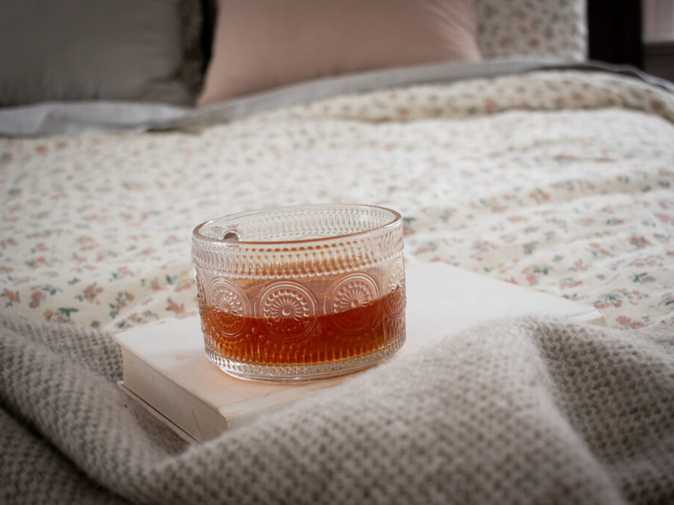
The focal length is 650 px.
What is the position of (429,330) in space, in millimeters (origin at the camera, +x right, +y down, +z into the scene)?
(75, 63, 530)

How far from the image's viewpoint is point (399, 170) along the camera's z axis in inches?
51.6

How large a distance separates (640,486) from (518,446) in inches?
3.8

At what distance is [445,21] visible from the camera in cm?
209

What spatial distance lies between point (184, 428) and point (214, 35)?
2092mm

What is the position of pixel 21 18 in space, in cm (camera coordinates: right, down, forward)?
(-99, -73, 207)

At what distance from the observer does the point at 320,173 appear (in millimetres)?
1331

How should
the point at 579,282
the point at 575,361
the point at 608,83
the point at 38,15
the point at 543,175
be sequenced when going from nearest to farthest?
the point at 575,361, the point at 579,282, the point at 543,175, the point at 608,83, the point at 38,15

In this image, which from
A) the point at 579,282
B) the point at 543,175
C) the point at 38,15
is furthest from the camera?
the point at 38,15

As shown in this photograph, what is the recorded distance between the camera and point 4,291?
79cm

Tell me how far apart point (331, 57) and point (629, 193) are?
1.19 meters

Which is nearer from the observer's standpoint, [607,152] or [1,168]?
[607,152]

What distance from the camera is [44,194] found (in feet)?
4.34

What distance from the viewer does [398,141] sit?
1.52 metres

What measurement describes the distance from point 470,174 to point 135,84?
1311 mm

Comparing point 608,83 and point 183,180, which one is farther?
point 608,83

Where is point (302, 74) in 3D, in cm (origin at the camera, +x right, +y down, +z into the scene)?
(-11, -55, 203)

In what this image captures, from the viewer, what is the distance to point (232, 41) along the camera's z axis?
210 centimetres

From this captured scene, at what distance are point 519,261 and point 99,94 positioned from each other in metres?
1.68

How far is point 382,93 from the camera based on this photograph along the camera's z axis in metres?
1.77

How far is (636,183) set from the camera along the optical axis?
3.56 feet

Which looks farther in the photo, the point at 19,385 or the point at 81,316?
the point at 81,316

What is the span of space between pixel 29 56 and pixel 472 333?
6.72 ft
